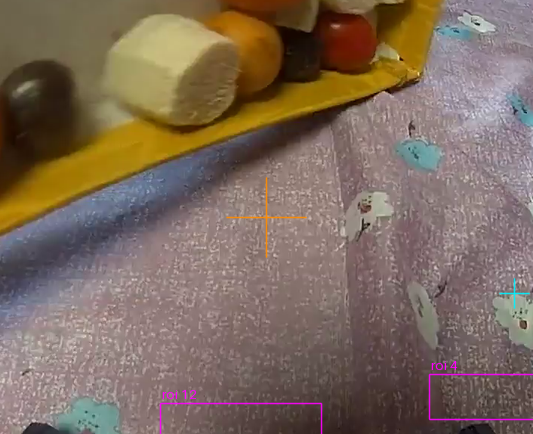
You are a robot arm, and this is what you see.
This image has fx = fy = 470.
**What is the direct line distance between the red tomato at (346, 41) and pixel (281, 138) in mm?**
approx. 51 millimetres

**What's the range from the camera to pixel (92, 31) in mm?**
approx. 127 millimetres

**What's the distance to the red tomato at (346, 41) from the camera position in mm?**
approx. 185 millimetres

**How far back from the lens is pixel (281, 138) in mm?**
approx. 184 millimetres

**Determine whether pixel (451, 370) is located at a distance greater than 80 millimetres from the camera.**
yes

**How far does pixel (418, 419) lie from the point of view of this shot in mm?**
approx. 108 millimetres

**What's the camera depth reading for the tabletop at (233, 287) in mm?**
approx. 136 millimetres

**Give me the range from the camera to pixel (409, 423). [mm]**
approx. 107 millimetres

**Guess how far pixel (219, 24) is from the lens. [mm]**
approx. 151 millimetres

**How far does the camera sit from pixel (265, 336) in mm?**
approx. 125 millimetres

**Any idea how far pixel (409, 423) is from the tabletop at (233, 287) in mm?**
approx. 63 millimetres

